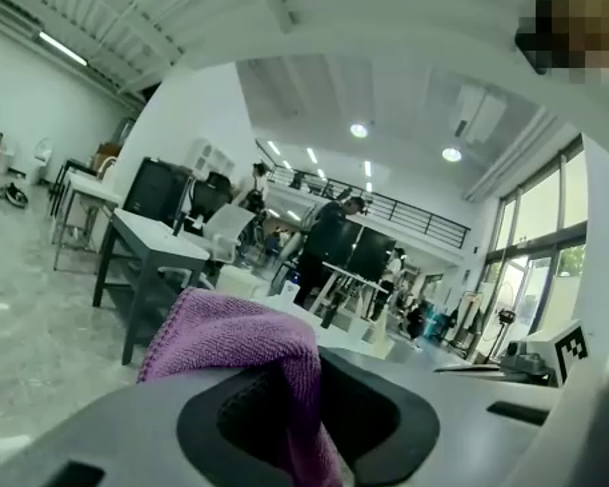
Give me the range from the camera to the point at (380,170). Give it in meters.
Answer:
Estimated at 6.98 m.
Check whether the distance from the camera to the point at (320,326) is below 0.5 m. (Y/N)
Answer:
N
Of the point at (137,164) and the point at (453,256), which is a longer way from the camera?
Answer:
My answer is the point at (453,256).
How much is the distance from the point at (421,124) to the point at (380,170), in meters?
Answer:
Somewhere around 2.13 m.
Estimate the camera's range to the point at (421,124). Give it in meters.
Answer:
5.34 m, roughly.
depth from camera for the point at (153,259)
Give it in meters.
Answer:
Close to 0.87 m.
